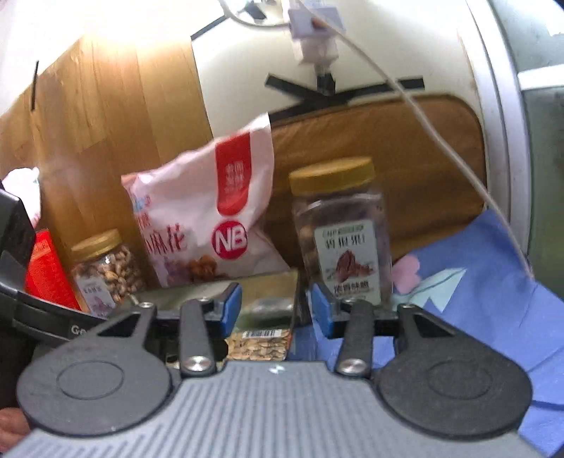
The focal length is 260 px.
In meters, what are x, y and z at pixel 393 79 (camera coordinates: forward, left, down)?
(0.295, -0.164, -0.201)

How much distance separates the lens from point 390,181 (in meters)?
0.32

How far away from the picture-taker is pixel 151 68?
1.036 feet

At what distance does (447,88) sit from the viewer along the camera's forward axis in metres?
0.28

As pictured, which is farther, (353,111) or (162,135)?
(162,135)

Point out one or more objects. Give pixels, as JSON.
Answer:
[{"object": "seed packet", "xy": [258, 342]}, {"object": "red box", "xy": [45, 275]}]

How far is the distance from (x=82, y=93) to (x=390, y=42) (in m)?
0.51

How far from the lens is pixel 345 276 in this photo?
257 millimetres

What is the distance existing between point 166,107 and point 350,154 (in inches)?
10.55

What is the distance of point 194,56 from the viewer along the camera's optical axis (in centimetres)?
31.5

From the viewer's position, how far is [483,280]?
21.5 centimetres

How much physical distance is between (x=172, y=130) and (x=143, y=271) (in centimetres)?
23.5

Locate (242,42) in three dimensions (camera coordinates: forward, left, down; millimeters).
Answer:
(303, 45, -257)

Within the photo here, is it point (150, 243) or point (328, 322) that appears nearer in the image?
point (328, 322)

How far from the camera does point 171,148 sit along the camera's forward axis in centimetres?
35.3

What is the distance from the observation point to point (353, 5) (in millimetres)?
268

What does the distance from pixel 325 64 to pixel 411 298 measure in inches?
11.85

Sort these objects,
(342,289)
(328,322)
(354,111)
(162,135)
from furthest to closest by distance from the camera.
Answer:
(162,135) → (354,111) → (342,289) → (328,322)
